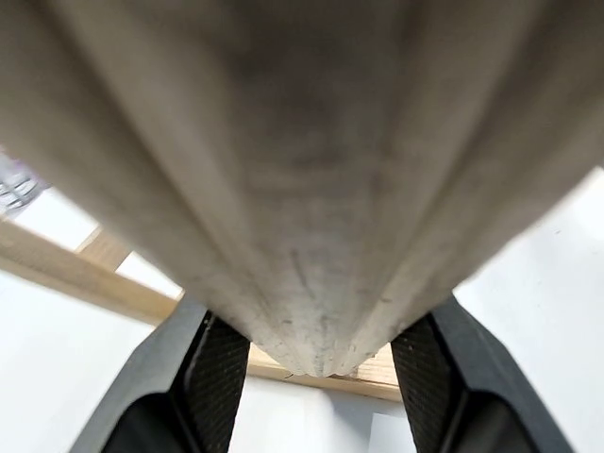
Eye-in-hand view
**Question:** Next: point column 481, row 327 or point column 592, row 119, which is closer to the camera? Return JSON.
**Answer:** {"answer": "point column 592, row 119"}

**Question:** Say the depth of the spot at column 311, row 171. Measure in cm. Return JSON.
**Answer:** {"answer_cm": 3.9}

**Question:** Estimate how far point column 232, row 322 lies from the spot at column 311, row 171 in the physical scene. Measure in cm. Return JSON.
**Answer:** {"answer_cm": 4.8}

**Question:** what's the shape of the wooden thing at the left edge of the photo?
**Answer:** long, straight and narrow

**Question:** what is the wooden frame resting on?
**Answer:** a white surface

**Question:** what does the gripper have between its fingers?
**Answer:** a long piece with a ridged surface

